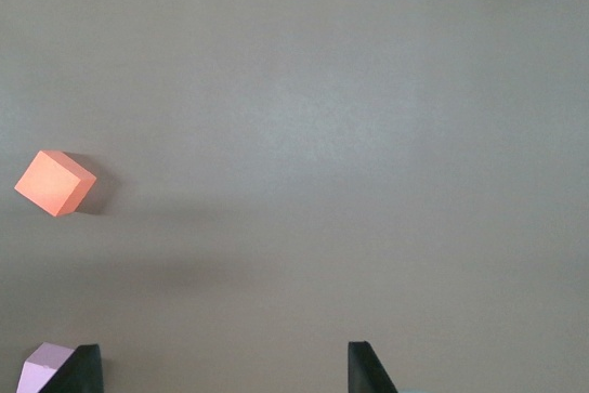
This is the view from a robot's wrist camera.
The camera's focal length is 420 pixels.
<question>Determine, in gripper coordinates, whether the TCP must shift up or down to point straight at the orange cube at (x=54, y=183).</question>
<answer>up</answer>
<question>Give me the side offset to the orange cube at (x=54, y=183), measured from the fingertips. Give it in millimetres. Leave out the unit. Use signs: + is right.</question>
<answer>-232</answer>
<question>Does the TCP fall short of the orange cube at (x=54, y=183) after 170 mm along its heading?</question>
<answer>yep</answer>
